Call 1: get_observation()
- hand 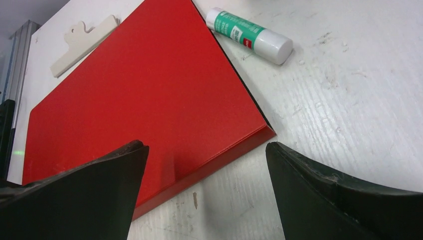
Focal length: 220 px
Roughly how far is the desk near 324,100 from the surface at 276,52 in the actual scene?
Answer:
It's about 4.8 centimetres.
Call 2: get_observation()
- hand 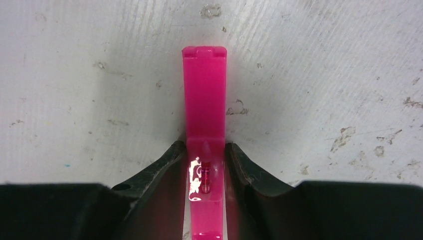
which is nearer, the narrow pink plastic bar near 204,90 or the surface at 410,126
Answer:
Looks like the narrow pink plastic bar near 204,90.
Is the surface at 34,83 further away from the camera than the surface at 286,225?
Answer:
yes
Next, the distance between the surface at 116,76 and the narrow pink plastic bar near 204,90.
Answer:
About 5.6 centimetres apart.
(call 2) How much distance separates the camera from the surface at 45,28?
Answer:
Depth: 12.0 centimetres.
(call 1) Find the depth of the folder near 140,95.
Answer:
21.5 centimetres, roughly.
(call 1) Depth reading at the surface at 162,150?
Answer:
About 17.9 centimetres from the camera.
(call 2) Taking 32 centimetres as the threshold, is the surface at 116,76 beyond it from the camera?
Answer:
no
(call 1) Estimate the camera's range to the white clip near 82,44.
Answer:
It's 32.4 centimetres away.
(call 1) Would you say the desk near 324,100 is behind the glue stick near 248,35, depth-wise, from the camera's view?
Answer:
no
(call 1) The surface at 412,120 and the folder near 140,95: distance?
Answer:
Roughly 20.8 centimetres in a straight line.
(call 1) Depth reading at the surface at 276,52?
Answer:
Somewhere near 15.9 centimetres.
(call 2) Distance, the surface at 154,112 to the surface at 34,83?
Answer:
About 7.4 centimetres.
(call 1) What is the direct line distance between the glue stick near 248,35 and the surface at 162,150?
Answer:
roughly 11.5 centimetres
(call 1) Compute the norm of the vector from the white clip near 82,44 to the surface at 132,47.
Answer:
Best guess: 13.1 centimetres.
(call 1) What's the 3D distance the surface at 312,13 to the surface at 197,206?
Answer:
Around 17.4 centimetres.
